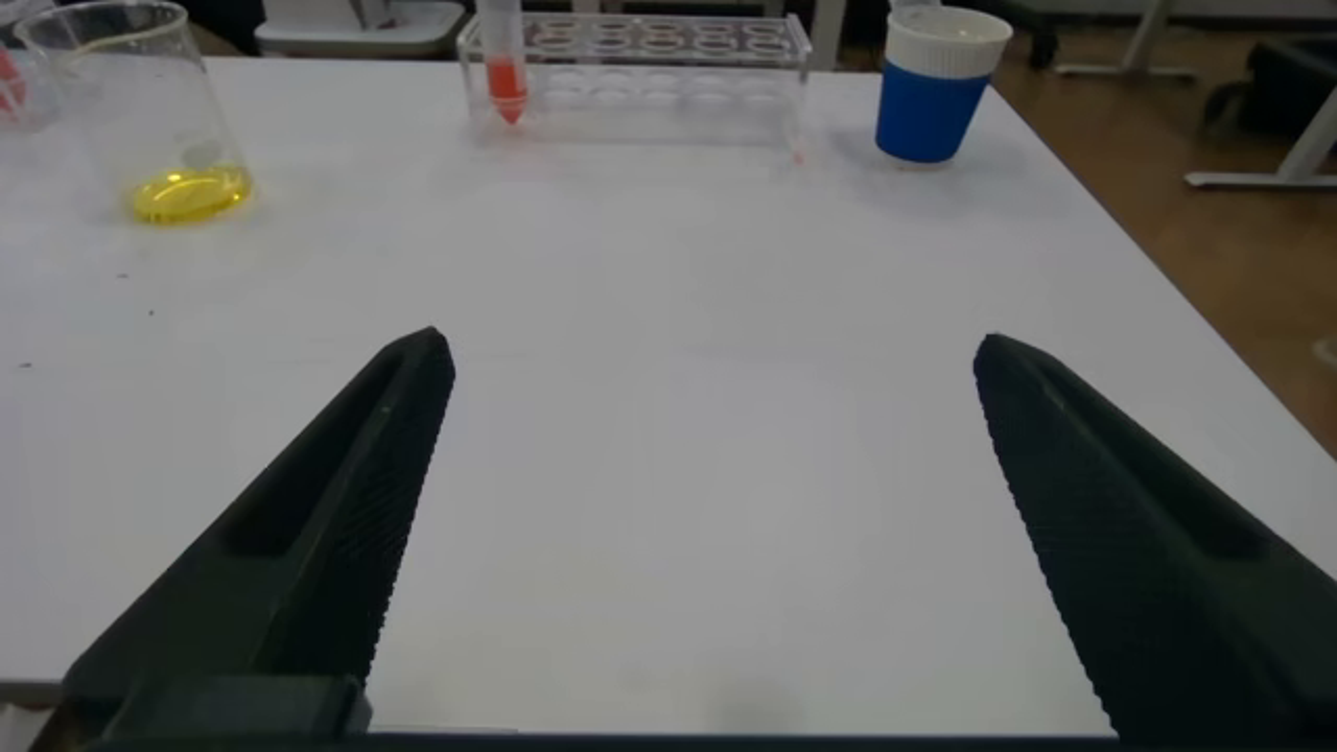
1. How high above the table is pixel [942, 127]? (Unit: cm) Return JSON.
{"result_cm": 3.3}
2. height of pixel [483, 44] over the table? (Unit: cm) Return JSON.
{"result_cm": 6.9}
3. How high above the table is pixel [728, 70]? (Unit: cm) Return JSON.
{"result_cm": 5.2}
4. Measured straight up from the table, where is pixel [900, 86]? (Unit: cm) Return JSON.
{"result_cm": 5.5}
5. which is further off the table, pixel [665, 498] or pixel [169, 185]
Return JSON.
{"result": "pixel [169, 185]"}
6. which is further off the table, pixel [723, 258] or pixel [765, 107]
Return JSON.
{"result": "pixel [765, 107]"}
